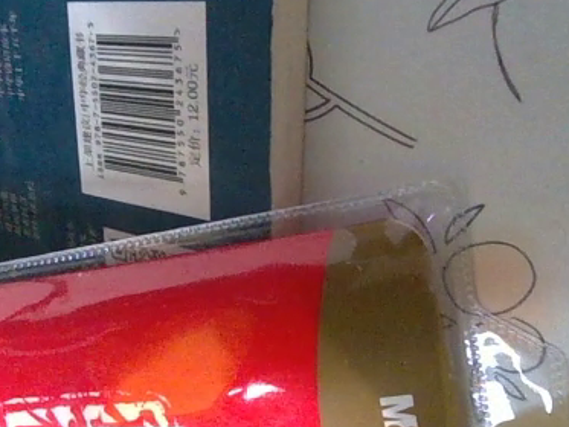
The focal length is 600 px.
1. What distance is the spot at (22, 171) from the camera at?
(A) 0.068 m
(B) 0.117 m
(B)
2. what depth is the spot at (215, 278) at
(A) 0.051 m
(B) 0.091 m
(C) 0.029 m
(B)
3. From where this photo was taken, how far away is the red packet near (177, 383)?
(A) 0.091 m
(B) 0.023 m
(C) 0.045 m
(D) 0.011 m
(A)
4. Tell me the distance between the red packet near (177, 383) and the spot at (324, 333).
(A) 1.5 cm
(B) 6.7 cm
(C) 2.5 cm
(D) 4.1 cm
(C)
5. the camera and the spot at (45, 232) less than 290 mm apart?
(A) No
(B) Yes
(B)
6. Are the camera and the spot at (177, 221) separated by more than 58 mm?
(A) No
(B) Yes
(B)
